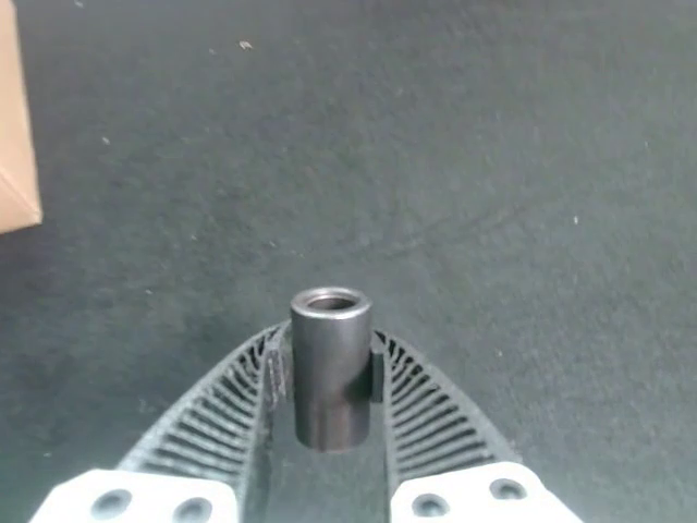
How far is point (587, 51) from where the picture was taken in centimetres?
27.6 cm
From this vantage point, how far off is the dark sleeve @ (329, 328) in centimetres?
11.3 cm
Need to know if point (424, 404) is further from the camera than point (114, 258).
nope
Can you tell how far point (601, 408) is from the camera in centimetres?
17.6 cm
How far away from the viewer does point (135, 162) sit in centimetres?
22.6 cm
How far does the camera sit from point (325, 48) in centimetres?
26.8 cm
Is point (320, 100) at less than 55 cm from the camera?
yep
